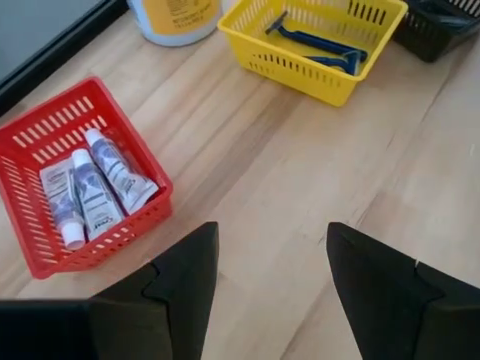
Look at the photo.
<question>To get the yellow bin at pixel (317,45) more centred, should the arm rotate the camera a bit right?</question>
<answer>yes</answer>
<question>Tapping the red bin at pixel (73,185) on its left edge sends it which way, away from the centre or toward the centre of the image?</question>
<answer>toward the centre</answer>
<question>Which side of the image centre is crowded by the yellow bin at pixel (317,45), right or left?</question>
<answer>right</answer>
